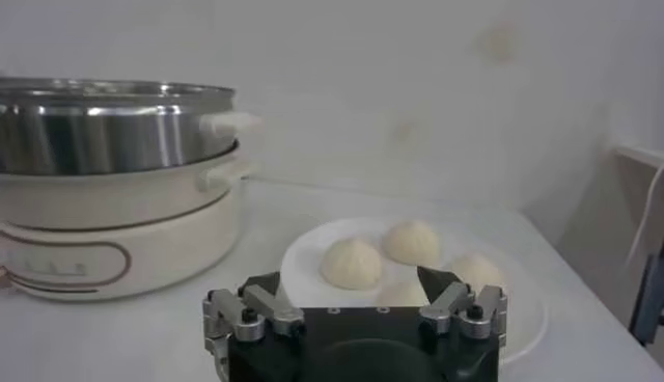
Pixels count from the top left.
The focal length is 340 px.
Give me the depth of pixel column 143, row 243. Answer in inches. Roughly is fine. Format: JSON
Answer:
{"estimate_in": 14}
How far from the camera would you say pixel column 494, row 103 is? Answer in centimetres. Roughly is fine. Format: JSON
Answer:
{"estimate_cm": 66}
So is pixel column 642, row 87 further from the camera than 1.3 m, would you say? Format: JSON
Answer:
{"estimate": false}
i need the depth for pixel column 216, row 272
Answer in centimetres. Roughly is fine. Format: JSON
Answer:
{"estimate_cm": 45}
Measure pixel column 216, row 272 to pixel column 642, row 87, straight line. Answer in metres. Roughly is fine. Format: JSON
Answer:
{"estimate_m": 0.79}
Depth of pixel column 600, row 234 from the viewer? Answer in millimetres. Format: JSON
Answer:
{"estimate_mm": 700}
